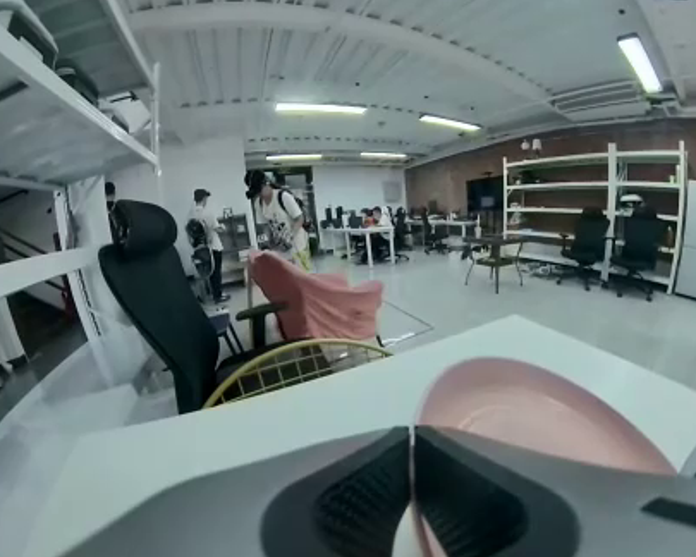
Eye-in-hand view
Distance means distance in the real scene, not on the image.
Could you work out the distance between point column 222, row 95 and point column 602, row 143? 580cm
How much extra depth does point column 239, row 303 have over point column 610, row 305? 166cm
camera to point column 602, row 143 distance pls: 280cm
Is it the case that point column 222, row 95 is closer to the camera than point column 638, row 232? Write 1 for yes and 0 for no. 0
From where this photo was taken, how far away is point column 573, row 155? 301cm
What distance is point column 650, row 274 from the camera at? 207cm
